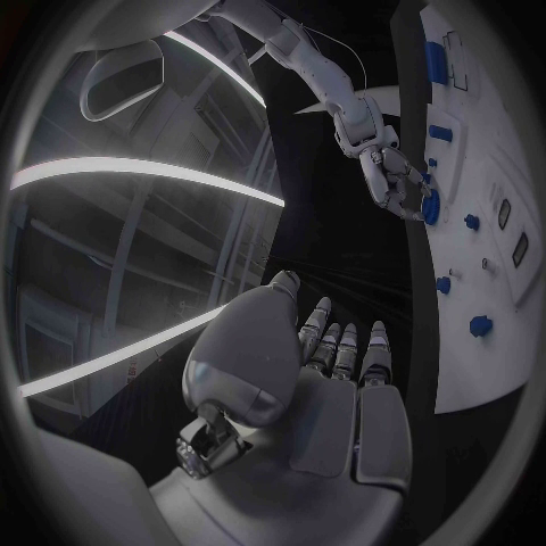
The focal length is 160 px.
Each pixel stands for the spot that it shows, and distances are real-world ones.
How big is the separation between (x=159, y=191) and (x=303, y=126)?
6.281ft

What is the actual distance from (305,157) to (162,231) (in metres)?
1.93

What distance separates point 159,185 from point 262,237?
202.9 centimetres

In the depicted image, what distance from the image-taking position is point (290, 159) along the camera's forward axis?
1382 millimetres

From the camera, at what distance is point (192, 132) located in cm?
182.9

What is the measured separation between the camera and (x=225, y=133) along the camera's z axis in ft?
7.08

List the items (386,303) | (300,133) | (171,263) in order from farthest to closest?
1. (171,263)
2. (300,133)
3. (386,303)

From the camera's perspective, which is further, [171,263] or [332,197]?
[171,263]

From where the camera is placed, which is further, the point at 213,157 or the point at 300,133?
the point at 213,157

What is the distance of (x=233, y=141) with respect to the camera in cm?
229.2

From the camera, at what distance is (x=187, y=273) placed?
2.10 meters

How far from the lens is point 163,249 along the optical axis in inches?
71.17

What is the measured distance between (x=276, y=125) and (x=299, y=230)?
880 millimetres

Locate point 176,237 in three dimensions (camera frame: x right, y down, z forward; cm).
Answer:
(-139.9, -42.6, 189.2)

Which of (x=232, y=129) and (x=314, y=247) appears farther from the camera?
(x=232, y=129)

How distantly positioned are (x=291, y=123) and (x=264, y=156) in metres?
1.82

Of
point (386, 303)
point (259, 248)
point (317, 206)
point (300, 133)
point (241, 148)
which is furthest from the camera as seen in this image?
point (259, 248)

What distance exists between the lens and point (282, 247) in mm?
1630

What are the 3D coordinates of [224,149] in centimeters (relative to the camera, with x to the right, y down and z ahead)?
(-88.6, -174.4, 225.5)

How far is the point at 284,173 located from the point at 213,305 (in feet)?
6.03

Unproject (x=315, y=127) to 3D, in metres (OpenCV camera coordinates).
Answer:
(0.330, -0.969, 1.023)

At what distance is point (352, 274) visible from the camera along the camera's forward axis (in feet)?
3.71

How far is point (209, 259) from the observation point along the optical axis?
7.457 ft
